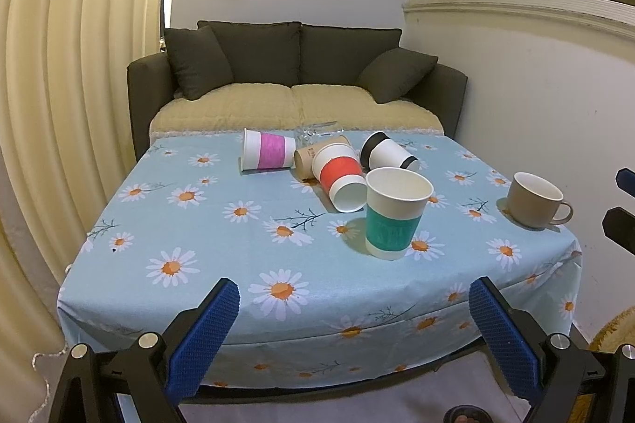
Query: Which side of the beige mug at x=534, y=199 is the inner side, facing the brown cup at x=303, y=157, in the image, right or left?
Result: left
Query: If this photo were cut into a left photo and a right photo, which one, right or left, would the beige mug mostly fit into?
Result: right
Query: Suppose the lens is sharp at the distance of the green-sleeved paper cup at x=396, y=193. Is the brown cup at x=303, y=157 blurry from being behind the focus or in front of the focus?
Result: behind the focus
